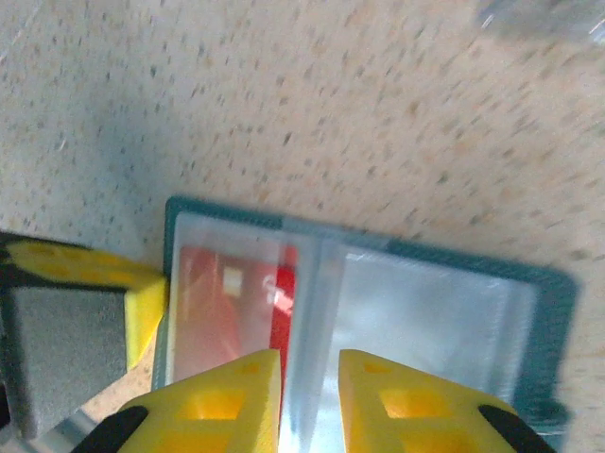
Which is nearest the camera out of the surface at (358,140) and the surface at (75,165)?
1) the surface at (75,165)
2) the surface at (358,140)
2
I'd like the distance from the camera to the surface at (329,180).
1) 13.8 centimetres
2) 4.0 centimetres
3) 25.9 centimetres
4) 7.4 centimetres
1
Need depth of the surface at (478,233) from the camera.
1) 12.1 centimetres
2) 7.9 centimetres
1
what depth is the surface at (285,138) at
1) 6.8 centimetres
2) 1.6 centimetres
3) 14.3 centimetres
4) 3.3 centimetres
3
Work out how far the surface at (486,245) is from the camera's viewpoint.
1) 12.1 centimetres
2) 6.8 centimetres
1
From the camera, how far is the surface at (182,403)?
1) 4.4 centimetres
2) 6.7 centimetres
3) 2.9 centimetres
2
